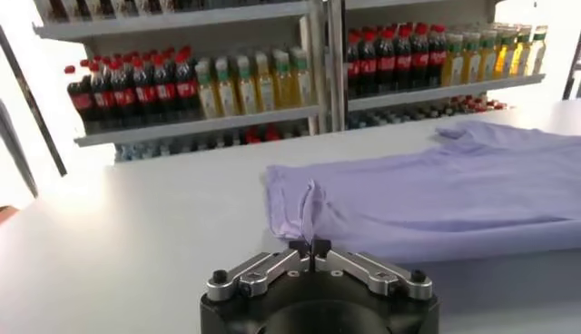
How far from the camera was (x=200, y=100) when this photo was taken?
1.10 metres

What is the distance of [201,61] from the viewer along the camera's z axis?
1.18 m

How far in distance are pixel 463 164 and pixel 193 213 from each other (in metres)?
0.41

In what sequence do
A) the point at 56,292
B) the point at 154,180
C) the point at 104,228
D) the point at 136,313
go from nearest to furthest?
the point at 136,313 → the point at 56,292 → the point at 104,228 → the point at 154,180

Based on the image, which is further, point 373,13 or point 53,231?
point 373,13

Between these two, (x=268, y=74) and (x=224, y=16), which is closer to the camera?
(x=224, y=16)

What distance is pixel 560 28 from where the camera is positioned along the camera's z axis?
1.25 metres

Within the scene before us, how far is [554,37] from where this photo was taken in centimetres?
127.9

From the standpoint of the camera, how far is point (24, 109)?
5.209 ft

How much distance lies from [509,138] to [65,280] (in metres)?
0.69

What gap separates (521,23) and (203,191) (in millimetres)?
1606

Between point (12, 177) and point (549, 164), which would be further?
point (12, 177)

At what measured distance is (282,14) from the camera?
1025mm

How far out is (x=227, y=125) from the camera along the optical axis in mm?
1118

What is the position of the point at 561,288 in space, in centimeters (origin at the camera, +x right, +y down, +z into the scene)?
(23.8, 10.2, 26.2)

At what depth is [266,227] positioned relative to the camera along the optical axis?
37.6 cm

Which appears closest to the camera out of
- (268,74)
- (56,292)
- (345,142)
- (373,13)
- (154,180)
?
(56,292)

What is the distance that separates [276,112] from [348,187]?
749mm

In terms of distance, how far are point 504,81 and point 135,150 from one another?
159.0 centimetres

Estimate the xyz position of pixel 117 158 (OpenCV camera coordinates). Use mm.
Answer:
(-738, -58, 1270)

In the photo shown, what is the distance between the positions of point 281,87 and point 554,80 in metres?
1.24

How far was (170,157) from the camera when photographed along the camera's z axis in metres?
0.60

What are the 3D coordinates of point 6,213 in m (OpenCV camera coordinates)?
(-1.623, 0.239, 1.700)
